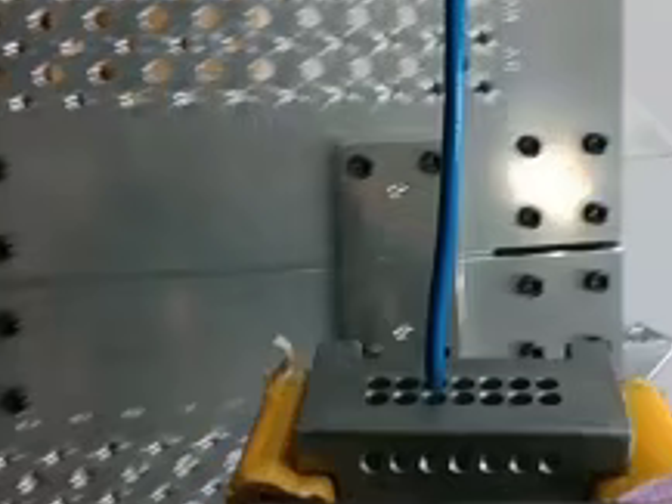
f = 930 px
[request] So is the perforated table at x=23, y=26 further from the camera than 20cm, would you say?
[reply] Yep.
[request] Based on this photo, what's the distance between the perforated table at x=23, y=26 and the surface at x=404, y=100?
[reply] 14.7cm.
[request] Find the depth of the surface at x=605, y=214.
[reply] 39.5cm.
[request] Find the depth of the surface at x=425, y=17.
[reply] 38.0cm.
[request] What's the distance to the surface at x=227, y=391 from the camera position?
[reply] 39.3cm.
